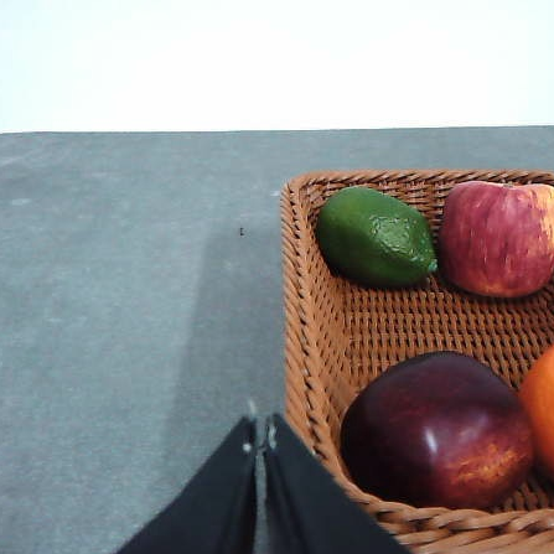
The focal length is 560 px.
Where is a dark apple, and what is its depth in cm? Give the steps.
Pixel: (436, 434)
Edges: (341, 430), (529, 430)
Span in pixels = 529 - 341 = 188 px
Actual span ≈ 6.7 cm
Depth = focal length · actual span / span in pixels = 560 · 6.7 / 188 = 20.0 cm
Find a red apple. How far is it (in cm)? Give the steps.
Pixel: (502, 229)
Edges: (499, 296), (504, 184)
Span in pixels = √((504 - 499)² + (296 - 184)²) = 112 px
Actual span ≈ 6.5 cm
Depth = focal length · actual span / span in pixels = 560 · 6.5 / 112 = 32.5 cm
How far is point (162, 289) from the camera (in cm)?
39.5
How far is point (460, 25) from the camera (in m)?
0.65
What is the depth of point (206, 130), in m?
0.71
